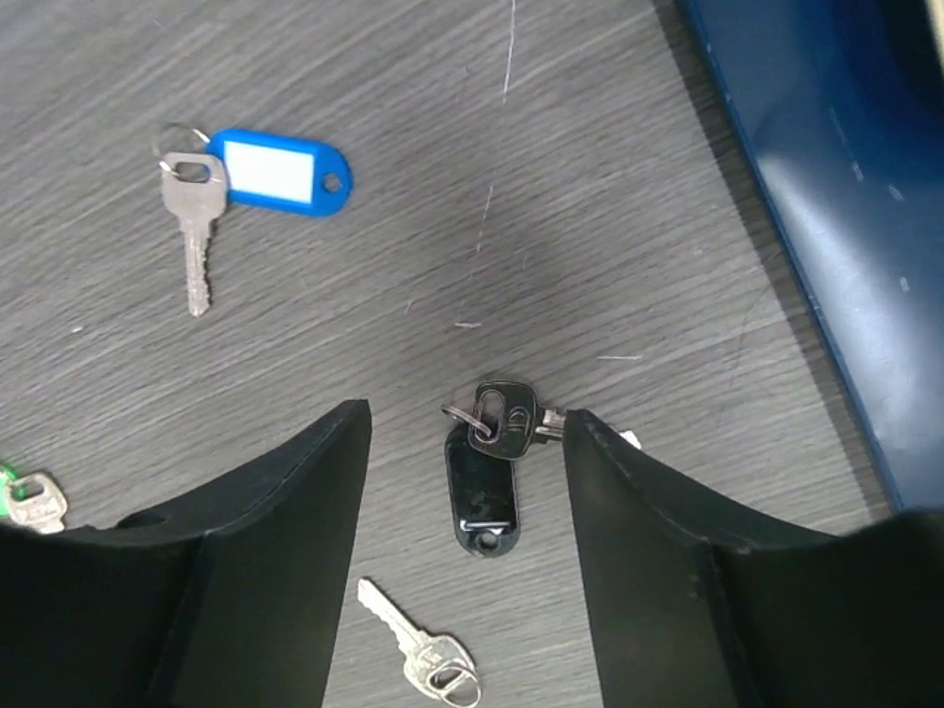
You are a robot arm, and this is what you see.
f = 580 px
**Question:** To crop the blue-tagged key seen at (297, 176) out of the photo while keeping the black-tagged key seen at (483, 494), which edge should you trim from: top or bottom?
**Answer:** top

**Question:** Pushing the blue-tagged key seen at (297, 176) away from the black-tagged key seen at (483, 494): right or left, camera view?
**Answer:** left

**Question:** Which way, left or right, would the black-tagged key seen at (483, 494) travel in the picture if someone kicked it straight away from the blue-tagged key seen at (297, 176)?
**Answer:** right

